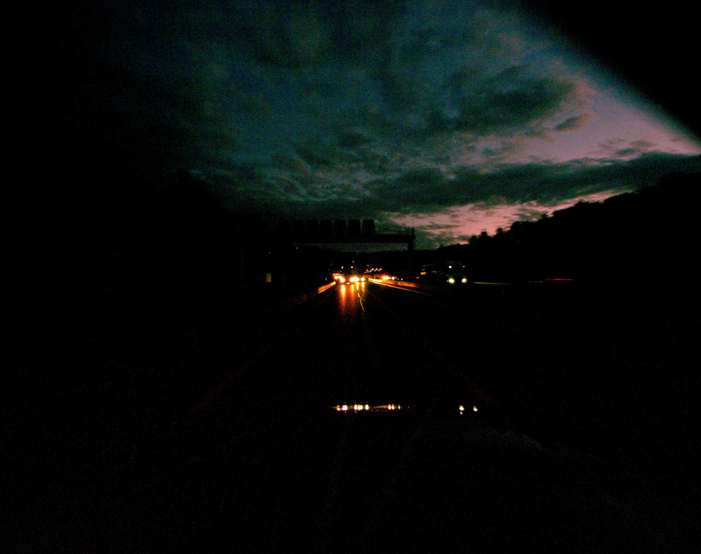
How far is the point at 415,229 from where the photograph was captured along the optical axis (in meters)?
30.8

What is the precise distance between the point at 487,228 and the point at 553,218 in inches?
788

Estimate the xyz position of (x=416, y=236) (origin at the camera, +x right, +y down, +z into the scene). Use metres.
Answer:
(8.00, -5.34, 30.73)

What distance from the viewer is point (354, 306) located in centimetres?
1308

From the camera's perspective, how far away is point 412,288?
21903 mm

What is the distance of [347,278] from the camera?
48.3 m

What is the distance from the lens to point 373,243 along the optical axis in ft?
103

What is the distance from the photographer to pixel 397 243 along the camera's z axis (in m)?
31.2

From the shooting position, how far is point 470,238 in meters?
76.3

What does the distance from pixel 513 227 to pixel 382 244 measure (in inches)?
1886

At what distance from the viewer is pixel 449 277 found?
128 ft

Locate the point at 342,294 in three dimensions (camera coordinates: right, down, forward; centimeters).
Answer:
(-84, 130, 2119)

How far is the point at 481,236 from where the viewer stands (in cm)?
6957

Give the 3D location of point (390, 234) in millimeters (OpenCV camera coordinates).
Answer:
(4864, -5582, 30656)
